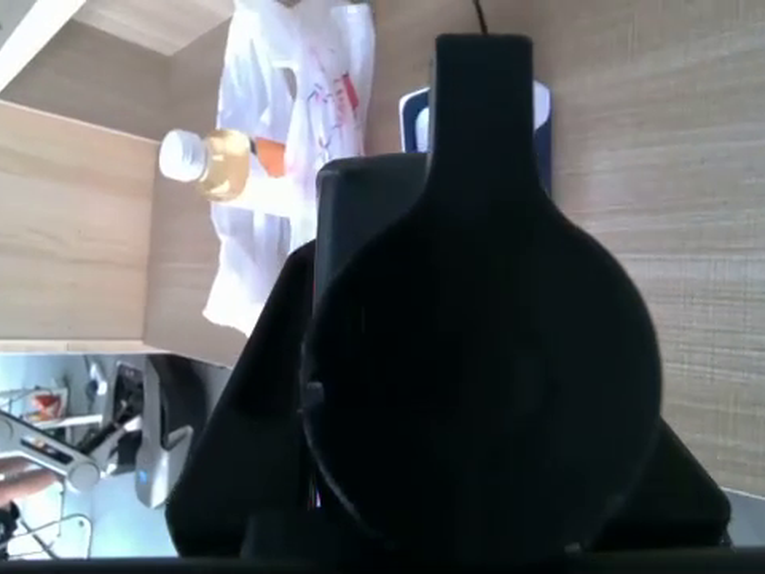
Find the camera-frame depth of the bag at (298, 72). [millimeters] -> That's 463 mm.
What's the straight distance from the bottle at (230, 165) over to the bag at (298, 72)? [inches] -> The distance is about 4.2 in.
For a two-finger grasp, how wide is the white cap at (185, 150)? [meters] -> It's about 0.039 m across.
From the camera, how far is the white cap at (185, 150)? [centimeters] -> Roughly 41.9 cm.
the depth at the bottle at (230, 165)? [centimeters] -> Maybe 43.8 cm.
